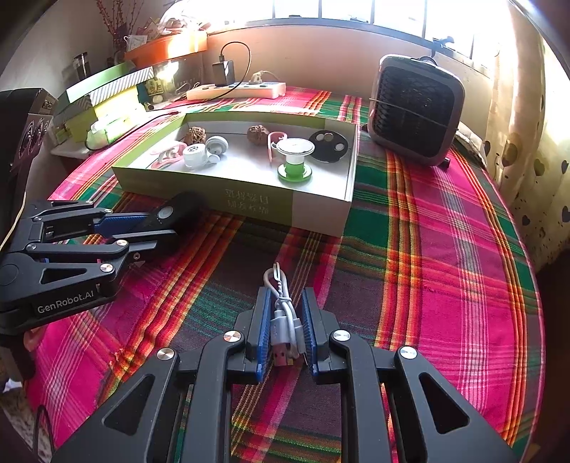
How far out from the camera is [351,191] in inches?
5.37

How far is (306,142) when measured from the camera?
0.612ft

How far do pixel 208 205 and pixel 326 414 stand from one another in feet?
0.558

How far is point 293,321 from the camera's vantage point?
103 mm

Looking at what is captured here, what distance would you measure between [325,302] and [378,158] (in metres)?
0.196

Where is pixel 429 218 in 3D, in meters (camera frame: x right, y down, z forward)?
(0.136, -0.020, 0.172)

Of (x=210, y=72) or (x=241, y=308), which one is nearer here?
(x=241, y=308)

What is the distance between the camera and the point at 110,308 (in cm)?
11.9

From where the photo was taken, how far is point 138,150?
20.3 cm

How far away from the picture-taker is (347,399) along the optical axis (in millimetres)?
51

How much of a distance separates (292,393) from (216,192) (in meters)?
0.143

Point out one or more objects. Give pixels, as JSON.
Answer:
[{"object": "bundled white usb cable", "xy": [285, 319]}]

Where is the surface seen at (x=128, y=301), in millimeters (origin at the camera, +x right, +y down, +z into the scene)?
(-111, 45, 124)

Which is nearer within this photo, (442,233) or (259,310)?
(259,310)

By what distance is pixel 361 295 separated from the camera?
0.426ft

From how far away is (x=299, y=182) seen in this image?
0.197m

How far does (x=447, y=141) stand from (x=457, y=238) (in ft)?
0.398

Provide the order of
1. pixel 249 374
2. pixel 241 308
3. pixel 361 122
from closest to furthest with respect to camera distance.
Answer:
pixel 249 374 → pixel 241 308 → pixel 361 122
